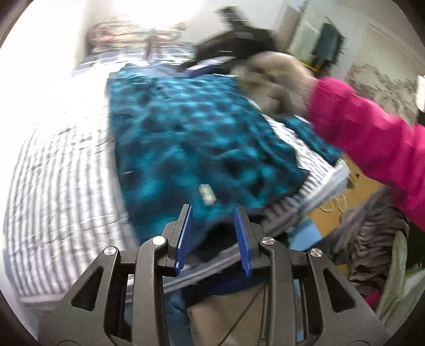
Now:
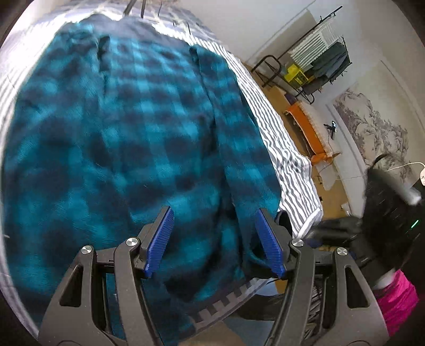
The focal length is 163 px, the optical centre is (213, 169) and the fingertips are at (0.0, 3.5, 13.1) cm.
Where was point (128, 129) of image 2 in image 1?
[192, 125]
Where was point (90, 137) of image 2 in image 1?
[174, 127]
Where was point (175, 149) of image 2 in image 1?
[223, 131]
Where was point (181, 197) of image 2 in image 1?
[233, 150]
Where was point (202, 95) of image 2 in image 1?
[230, 103]
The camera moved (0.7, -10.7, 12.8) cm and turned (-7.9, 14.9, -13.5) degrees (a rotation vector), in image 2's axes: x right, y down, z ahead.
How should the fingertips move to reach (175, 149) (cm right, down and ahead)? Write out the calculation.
In image 1: (223, 131)
Lens distortion: small
Without the rotation = (223, 131) rotated by (7.9, -14.9, 13.5) degrees = (192, 104)
Shift in y = 104 - 149 = -45 px
Pixels from centre = 104 - 169 = -65 px
Depth = (focal length * move down - pixels from centre * move ahead) / shift = (163 * (-10.7) - (-65) * 12.8) / (-45) = (-1744.1 - (-832)) / (-45) = -912.1 / (-45) = 20.3 cm
Right of the camera ~ -4.8 cm
Down from the camera ~ -2.6 cm
Offset = (right, down, depth) - fingertips = (-4.8, -2.6, 20.3) - (0.0, 3.5, 13.1) = (-4.8, -6.1, 7.2) cm
Between the fingers? no
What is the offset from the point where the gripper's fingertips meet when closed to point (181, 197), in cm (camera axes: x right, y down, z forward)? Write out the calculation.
In image 1: (233, 150)
Lens distortion: small
Without the rotation = (233, 150) rotated by (7.9, -14.9, 13.5) degrees = (197, 127)
Shift in y = 127 - 197 = -70 px
Pixels from centre = 127 - 169 = -42 px
Depth = (focal length * move down - pixels from centre * move ahead) / shift = (163 * (-10.7) - (-42) * 12.8) / (-70) = (-1744.1 - (-537.6)) / (-70) = -1206.5 / (-70) = 17.2 cm
Right of the camera = (x - centre x) * depth / focal length = (181 - 213) * 17.2 / 163 = -3.4 cm
Down from the camera = (y - centre y) * depth / focal length = (197 - 169) * 17.2 / 163 = 3.0 cm
Offset = (right, down, depth) - fingertips = (-3.4, 3.0, 17.2) - (0.0, 3.5, 13.1) = (-3.4, -0.5, 4.1) cm
Between the fingers? no
